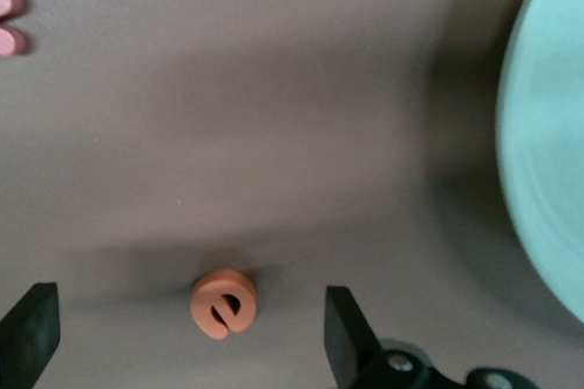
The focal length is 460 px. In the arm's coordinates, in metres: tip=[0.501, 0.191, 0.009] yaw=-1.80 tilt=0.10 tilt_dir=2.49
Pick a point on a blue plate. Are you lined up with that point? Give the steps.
Blue plate: pixel (547, 117)
Going straight down, the gripper lands at: (199, 277)
Offset right in the image ≈ 0.119 m
Offset up in the image ≈ 0.065 m
Image right, in the arm's axes = (cos(yaw), sin(yaw)) = (cos(-1.80), sin(-1.80)) = (-0.227, -0.974)
Image up, in the arm's axes = (-sin(yaw), cos(yaw)) = (0.974, -0.227)
Move = offset right × image right + offset up × image up = 0.119 × (-0.227, -0.974) + 0.065 × (0.974, -0.227) = (0.036, -0.131) m
Target = tip + move = (0.501, 0.191) + (0.036, -0.131) = (0.537, 0.060) m
Distance to move = √(0.036² + (-0.131)²) = 0.136 m
Lined up (within 0.02 m)? 0.136 ≥ 0.02, so no
